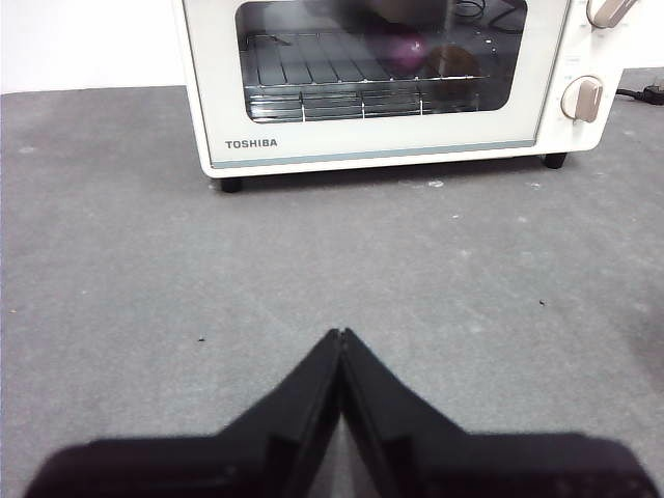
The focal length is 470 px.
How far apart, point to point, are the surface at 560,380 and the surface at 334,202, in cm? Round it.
Approx. 23 centimeters
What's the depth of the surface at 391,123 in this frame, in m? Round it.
Approx. 0.40 meters
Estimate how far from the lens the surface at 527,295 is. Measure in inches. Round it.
Approx. 13 inches
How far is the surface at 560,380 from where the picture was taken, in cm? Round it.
Approx. 26 centimeters
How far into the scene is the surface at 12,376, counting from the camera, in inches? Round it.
Approx. 10 inches
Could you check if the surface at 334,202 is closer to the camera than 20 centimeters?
No
